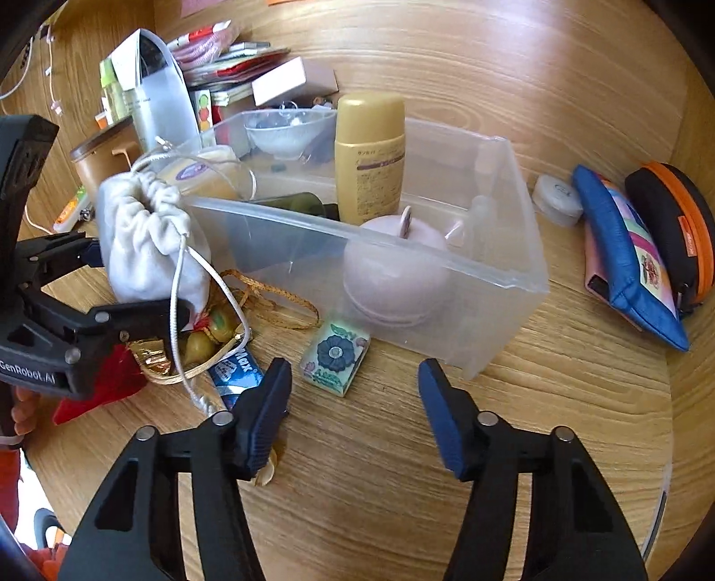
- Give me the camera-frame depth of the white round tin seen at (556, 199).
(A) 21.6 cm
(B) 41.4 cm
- A
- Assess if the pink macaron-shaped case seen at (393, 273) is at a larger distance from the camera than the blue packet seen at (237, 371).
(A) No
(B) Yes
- A
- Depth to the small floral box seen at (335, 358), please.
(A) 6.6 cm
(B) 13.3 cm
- B
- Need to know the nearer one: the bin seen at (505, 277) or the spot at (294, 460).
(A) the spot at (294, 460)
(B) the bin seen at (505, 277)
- B
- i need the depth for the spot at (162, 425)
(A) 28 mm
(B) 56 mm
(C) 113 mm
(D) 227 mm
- C
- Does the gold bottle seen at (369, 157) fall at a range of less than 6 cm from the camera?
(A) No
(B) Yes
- A
